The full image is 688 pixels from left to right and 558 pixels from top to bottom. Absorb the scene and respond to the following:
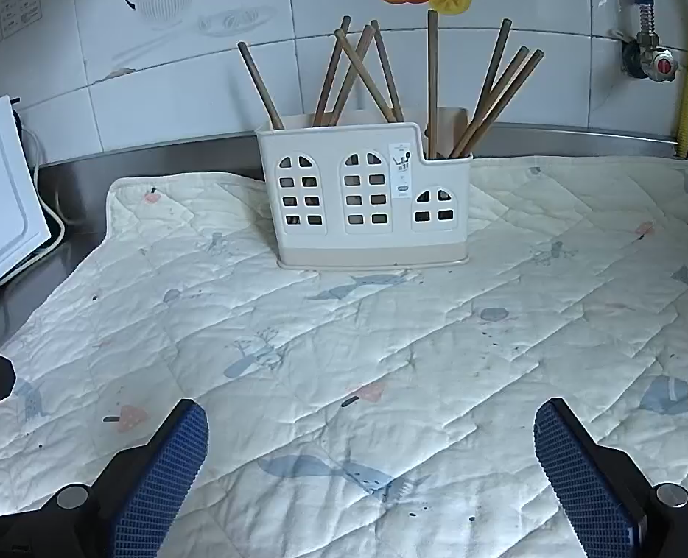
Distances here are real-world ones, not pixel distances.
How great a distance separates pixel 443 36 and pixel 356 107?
0.424ft

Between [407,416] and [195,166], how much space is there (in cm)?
43.0

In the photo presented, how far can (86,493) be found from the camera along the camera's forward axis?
67 millimetres

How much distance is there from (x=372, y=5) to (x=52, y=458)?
0.516 metres

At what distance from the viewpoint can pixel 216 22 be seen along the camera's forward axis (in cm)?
46.8

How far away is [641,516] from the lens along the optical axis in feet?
0.189

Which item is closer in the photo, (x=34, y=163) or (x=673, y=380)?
(x=673, y=380)

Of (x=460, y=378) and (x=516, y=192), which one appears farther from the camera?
(x=516, y=192)

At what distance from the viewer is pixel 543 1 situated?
14.89 inches

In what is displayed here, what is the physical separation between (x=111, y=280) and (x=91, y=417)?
0.223m

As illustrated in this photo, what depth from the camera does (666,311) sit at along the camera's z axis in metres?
0.322

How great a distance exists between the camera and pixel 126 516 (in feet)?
0.215

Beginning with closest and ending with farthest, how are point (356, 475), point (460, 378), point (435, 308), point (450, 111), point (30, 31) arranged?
point (356, 475) < point (460, 378) < point (435, 308) < point (450, 111) < point (30, 31)

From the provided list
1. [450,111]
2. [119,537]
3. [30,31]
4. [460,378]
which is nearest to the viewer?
[119,537]

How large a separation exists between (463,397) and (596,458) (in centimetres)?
21.8

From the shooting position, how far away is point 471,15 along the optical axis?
1.337 feet

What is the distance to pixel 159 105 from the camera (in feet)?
1.774

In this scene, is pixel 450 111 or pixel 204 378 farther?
pixel 450 111

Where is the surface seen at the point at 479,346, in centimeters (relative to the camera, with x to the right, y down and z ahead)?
(10.2, 5.1, 32.7)

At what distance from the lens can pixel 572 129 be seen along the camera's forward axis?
0.440 metres

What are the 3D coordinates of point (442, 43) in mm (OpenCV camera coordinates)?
(103, -253, 432)

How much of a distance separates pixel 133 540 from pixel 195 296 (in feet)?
1.248

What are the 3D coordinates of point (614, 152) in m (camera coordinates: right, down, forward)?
(0.295, -0.141, 0.420)
